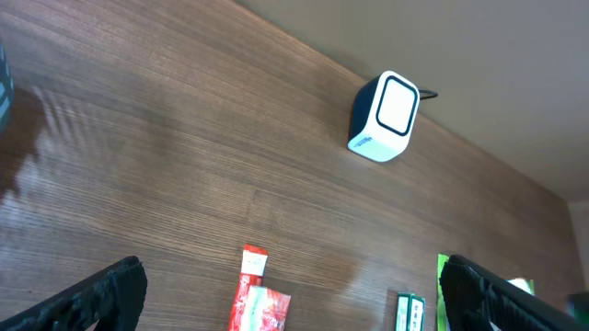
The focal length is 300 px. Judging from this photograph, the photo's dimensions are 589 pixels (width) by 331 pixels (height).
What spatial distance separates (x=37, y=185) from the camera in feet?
0.925

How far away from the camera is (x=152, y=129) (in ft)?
1.147

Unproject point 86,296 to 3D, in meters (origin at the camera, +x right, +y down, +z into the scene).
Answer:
(-0.049, 0.031, 0.070)

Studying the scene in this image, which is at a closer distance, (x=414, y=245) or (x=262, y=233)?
(x=262, y=233)

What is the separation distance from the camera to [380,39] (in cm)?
49.3

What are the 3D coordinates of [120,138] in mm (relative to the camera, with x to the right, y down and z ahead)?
(-194, -31, 329)

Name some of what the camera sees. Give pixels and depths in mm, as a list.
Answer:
- scanner (386,116): 463 mm

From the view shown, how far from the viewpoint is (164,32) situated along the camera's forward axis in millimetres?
392

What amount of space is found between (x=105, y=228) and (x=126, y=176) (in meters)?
0.057

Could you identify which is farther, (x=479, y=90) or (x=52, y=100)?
(x=479, y=90)

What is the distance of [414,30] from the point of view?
1.535ft

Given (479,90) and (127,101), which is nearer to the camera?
(127,101)

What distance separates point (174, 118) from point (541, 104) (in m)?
0.644

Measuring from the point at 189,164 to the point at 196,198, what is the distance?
42 mm

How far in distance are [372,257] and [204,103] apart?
13.04 inches

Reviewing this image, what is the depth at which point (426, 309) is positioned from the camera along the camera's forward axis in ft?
1.578

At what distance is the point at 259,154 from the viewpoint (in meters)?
0.411

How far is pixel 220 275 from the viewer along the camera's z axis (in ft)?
1.117
